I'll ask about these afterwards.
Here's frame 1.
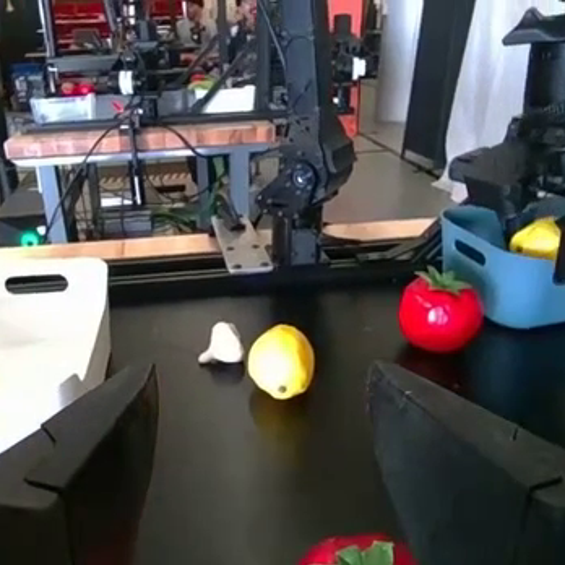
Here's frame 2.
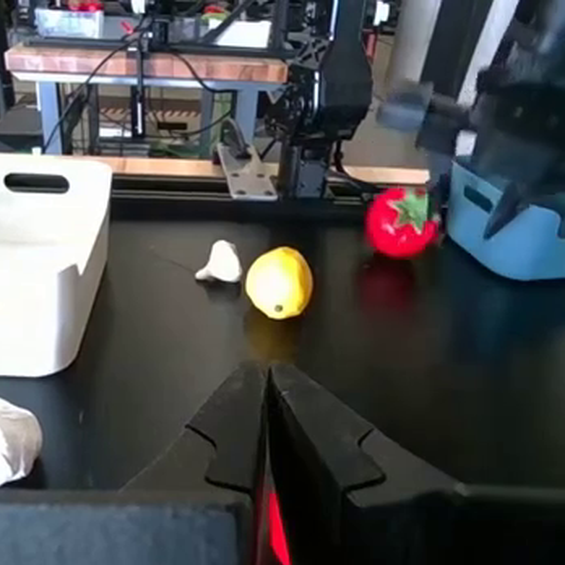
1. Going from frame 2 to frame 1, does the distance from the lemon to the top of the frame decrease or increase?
increase
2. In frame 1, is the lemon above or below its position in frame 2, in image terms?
below
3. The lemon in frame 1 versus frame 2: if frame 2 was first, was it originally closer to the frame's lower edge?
no
